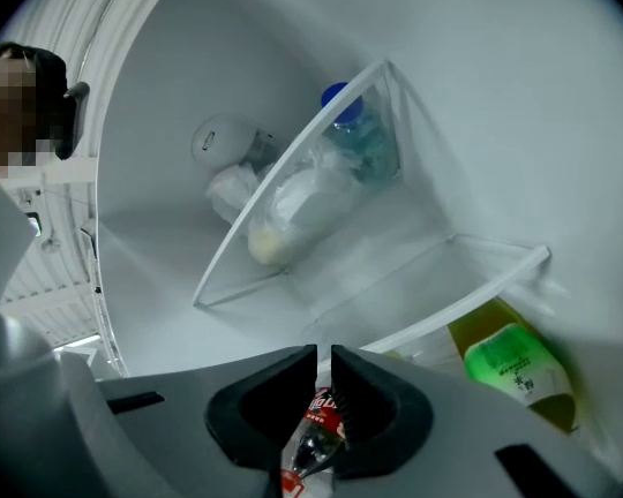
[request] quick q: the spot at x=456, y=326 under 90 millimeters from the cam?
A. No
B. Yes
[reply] A
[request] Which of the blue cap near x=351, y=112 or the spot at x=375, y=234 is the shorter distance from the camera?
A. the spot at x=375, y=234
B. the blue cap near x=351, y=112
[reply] B
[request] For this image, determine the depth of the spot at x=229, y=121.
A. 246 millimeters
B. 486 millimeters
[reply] A
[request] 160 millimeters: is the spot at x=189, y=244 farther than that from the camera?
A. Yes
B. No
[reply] A
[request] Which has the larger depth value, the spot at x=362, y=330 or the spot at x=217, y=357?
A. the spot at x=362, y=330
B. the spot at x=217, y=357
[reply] A
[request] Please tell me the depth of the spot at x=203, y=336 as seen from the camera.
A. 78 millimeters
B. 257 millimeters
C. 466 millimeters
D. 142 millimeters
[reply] B
